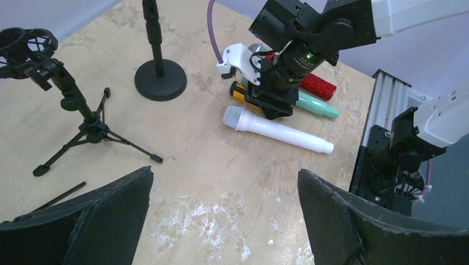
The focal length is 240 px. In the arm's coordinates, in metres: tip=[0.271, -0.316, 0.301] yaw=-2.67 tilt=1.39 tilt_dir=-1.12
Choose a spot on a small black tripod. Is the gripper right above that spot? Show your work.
Small black tripod: at (30, 63)
Going straight down, the gripper lands at: (208, 238)
Gap right in the image ≈ -0.229 m
Gap up in the image ≈ 0.161 m
Image right, in the arm's axes = (cos(yaw), sin(yaw)) = (cos(-2.67), sin(-2.67)) = (-0.891, -0.454)
Image up, in the arm's axes = (-sin(yaw), cos(yaw)) = (0.454, -0.891)
Move = gap right × image right + gap up × image up = -0.229 × (-0.891, -0.454) + 0.161 × (0.454, -0.891) = (0.277, -0.039) m
Goal = tip + move = (0.271, -0.316) + (0.277, -0.039) = (0.548, -0.355) m
Distance to move = √(0.277² + (-0.039)²) = 0.280 m
Lined up (within 0.02 m)? 0.280 ≥ 0.02, so no
